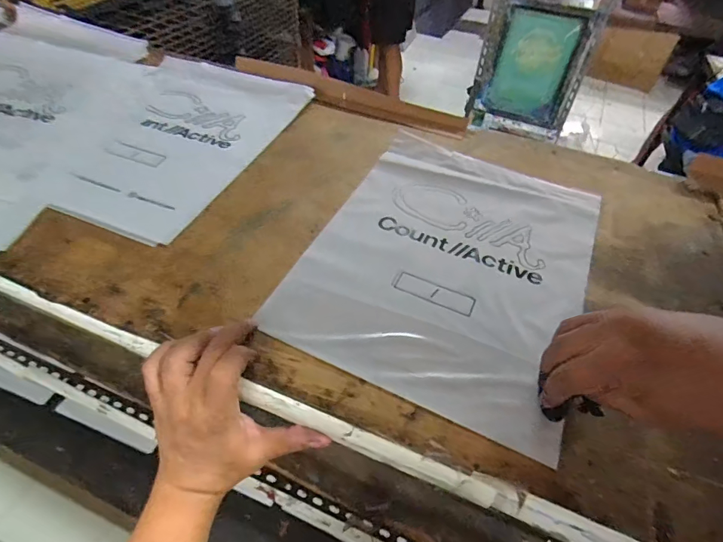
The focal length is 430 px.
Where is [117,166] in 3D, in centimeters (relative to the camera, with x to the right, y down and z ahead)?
(-28.8, -12.3, 50.9)

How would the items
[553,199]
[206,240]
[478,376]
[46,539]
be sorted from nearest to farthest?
1. [478,376]
2. [206,240]
3. [553,199]
4. [46,539]

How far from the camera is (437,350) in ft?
1.228

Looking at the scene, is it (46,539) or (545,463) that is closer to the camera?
(545,463)

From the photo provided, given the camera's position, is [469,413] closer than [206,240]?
Yes

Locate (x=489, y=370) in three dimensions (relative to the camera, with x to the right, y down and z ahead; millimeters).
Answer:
(107, 83, 360)

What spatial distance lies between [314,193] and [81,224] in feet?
0.801

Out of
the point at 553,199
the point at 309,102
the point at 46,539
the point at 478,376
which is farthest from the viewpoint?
the point at 46,539

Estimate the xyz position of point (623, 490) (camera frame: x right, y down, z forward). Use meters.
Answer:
(0.186, 0.156, 0.305)

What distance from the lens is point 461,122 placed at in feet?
2.052

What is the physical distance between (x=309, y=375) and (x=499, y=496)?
162mm

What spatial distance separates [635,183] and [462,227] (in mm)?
252

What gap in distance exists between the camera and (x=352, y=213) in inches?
19.04

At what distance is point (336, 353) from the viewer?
0.367m

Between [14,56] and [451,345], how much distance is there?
819 mm

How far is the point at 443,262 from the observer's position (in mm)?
440

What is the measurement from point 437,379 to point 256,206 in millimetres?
271

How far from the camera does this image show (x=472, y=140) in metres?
0.607

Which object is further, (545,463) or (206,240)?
(206,240)

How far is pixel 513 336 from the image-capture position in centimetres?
38.0

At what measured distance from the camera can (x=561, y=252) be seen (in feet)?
1.514

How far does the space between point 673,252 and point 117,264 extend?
578 millimetres

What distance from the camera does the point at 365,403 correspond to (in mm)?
333
